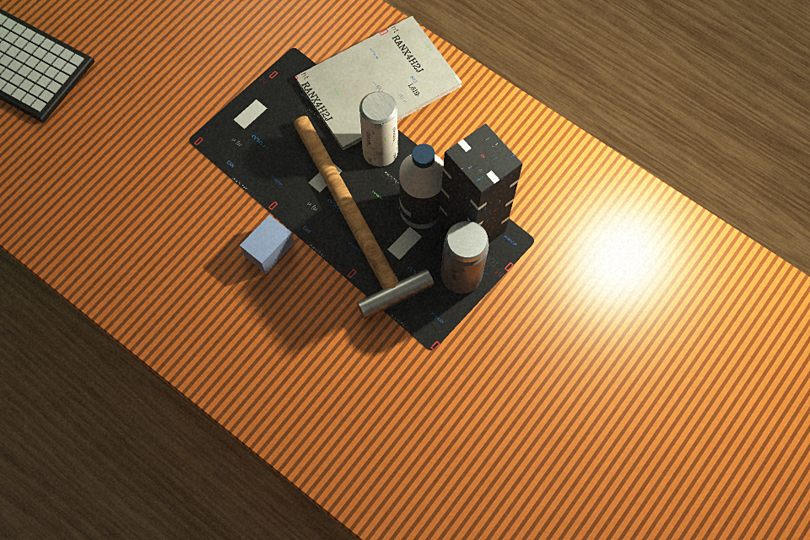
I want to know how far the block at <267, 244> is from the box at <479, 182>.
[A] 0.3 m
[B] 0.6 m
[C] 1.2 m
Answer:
[A]
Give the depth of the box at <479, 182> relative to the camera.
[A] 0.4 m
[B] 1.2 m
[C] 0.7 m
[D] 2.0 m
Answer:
[B]
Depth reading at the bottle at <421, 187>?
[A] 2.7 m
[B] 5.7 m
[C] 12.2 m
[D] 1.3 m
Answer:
[D]
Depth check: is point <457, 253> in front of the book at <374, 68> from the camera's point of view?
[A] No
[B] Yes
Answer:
[B]
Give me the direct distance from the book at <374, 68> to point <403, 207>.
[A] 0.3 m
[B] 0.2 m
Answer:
[A]
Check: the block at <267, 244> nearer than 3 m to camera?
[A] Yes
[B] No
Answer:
[A]
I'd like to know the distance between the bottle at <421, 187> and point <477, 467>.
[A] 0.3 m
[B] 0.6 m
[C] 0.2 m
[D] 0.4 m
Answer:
[D]
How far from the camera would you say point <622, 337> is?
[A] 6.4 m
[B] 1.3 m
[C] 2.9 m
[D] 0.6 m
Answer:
[B]
